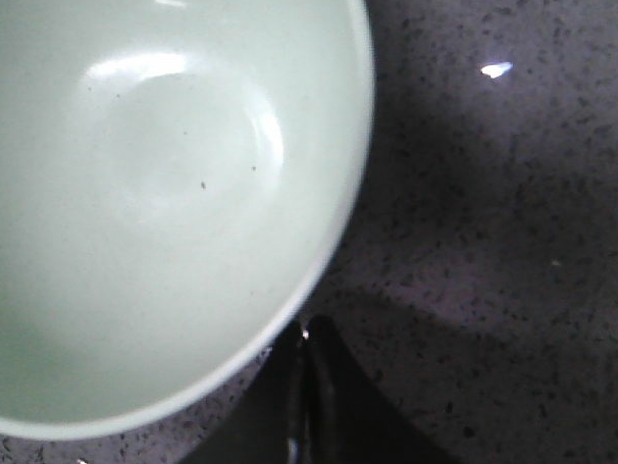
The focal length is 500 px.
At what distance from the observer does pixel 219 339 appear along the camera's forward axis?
116 mm

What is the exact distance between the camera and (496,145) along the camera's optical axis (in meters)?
0.14

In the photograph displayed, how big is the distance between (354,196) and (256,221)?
0.179 feet

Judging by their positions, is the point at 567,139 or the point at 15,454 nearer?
the point at 567,139

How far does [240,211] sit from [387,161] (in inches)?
1.77

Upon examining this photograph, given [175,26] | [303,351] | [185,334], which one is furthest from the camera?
[175,26]

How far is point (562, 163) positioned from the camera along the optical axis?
13.5 centimetres

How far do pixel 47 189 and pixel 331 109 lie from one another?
0.302 feet

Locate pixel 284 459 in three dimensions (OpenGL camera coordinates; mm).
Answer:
(-3, -29, -64)

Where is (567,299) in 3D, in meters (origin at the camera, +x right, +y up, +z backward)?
(0.067, -0.017, -0.132)

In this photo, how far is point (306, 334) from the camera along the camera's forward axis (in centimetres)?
10.5

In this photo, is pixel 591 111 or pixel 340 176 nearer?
pixel 340 176

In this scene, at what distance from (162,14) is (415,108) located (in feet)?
0.26

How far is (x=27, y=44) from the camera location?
145mm

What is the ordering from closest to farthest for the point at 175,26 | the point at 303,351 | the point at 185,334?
the point at 303,351
the point at 185,334
the point at 175,26

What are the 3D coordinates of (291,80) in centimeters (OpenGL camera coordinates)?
(-0.5, 4.1, -13.6)

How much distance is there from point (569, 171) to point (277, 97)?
0.268 feet

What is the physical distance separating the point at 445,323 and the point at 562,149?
2.21 inches

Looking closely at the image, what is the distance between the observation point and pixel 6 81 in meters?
0.15

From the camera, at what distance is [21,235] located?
0.14 m

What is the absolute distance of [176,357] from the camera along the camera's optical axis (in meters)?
0.12

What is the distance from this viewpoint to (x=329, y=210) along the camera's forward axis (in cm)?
9.9

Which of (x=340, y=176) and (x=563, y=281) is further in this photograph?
(x=563, y=281)
